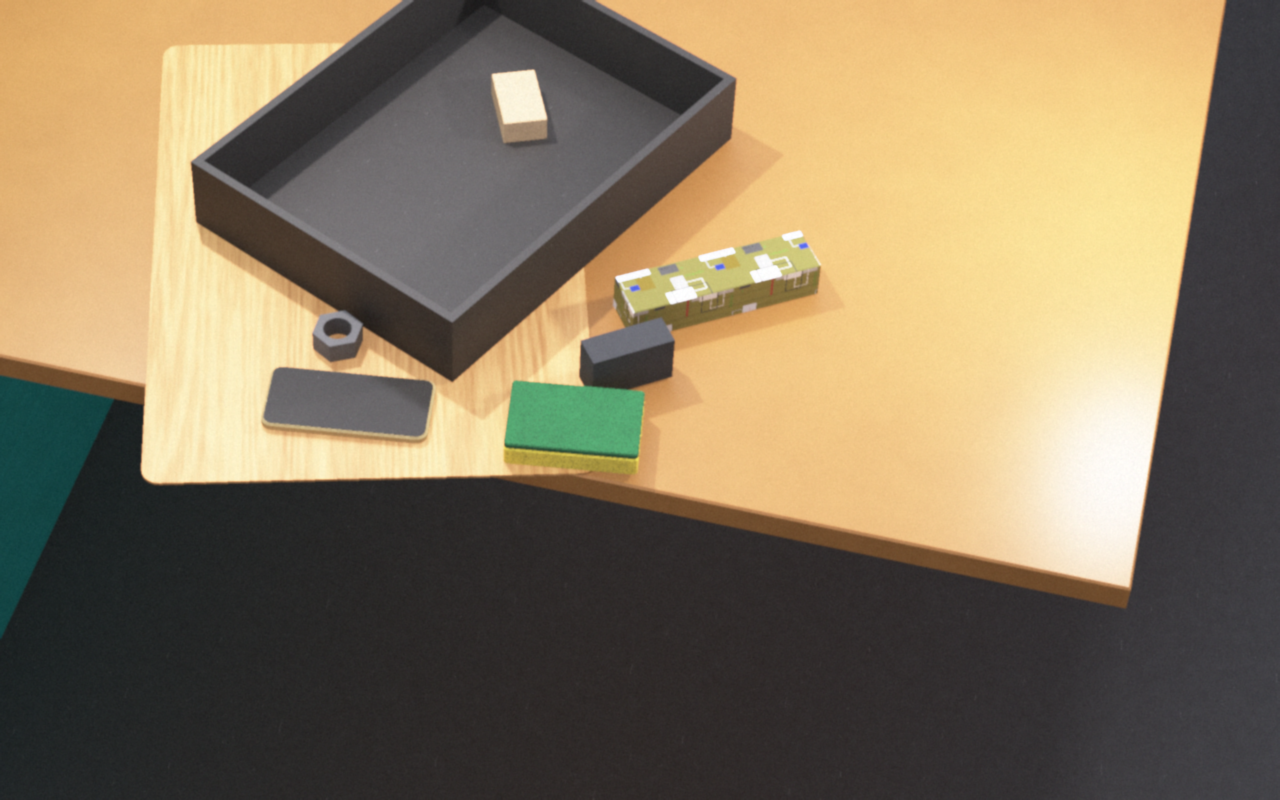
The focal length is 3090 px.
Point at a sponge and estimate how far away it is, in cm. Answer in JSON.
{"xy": [574, 427], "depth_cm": 258.5}
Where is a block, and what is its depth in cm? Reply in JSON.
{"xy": [628, 356], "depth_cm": 262.0}
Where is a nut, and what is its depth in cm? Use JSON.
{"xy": [334, 327], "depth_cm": 267.3}
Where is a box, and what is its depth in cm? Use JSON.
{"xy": [519, 106], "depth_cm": 284.2}
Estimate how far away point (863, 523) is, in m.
2.57
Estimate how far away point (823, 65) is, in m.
2.94
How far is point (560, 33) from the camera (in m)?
2.92
